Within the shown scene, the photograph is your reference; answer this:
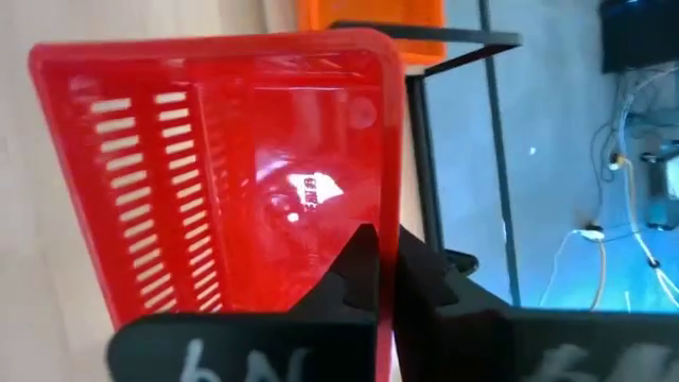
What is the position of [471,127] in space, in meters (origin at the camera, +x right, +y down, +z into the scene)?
(0.676, -0.312, 1.734)

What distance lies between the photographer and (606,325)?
3.4 cm

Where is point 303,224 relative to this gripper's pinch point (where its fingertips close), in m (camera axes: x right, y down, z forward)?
(-0.028, -0.001, 0.064)

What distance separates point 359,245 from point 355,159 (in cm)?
7.1

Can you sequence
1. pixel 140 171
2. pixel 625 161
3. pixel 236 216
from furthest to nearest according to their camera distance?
pixel 625 161
pixel 236 216
pixel 140 171

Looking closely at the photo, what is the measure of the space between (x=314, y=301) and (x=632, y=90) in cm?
308.6

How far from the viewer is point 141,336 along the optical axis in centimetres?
3.4

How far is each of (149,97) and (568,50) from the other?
2.58 metres

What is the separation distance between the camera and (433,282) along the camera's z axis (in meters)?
0.07

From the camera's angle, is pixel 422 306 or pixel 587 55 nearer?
pixel 422 306

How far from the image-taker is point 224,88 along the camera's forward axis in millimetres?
154

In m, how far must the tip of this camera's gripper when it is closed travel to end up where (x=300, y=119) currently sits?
0.07

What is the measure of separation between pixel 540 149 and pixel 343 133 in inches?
86.23

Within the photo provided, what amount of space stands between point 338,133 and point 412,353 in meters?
0.10

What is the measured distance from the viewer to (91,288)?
325mm

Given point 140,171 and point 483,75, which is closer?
point 140,171

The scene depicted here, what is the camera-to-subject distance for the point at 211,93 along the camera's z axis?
0.507 ft

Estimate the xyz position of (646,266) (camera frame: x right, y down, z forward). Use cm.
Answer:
(238.6, 59.8, 262.8)

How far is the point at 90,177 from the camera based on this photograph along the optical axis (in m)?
0.12

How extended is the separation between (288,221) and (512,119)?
78.73 inches

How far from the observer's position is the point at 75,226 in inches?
12.51

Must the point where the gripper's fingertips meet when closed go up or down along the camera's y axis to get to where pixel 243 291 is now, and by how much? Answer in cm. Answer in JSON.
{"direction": "down", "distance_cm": 3.6}

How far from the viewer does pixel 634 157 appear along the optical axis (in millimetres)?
2488

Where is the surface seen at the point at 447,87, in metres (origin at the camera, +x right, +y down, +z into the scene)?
(0.525, -0.491, 1.649)

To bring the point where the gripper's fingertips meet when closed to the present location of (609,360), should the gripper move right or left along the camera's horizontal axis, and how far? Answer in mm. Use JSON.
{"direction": "right", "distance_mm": 17}

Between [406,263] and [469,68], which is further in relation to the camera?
[469,68]

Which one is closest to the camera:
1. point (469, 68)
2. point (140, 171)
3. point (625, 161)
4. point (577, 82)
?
point (140, 171)
